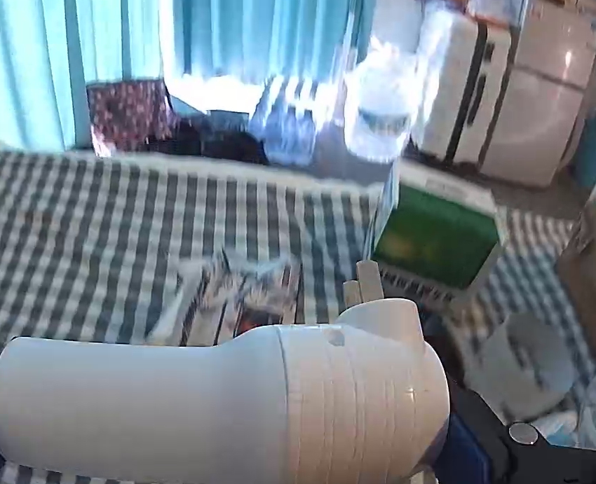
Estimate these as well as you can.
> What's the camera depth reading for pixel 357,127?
1.69 meters
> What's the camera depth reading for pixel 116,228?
0.35 meters
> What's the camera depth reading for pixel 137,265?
0.33 meters
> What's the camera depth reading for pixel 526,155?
1.68 meters
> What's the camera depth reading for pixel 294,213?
0.39 meters
